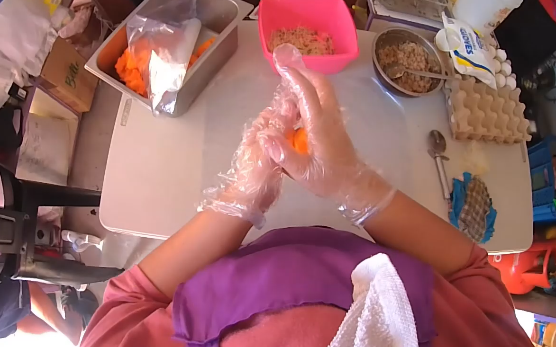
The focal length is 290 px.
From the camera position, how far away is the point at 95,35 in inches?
54.27

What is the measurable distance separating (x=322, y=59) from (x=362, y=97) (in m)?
0.149

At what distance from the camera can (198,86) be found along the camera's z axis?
2.061 ft

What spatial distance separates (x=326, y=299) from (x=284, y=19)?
69.4cm

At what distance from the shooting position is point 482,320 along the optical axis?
0.583 feet

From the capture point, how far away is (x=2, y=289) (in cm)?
62.1

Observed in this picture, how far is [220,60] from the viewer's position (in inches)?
25.99

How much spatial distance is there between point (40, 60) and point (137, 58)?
2.984ft

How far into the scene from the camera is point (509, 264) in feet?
3.121

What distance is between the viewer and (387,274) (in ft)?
0.517

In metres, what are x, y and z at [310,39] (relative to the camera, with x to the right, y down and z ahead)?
(0.089, -0.348, 0.697)

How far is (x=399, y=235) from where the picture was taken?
295mm

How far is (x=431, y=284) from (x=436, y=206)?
0.469 meters

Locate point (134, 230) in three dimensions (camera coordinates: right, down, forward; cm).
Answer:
(-33.2, 13.3, 61.1)

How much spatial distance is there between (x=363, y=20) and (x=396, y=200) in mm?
780

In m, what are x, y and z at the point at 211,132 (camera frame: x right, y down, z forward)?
(-0.150, -0.093, 0.644)

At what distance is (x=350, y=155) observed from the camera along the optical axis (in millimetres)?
291
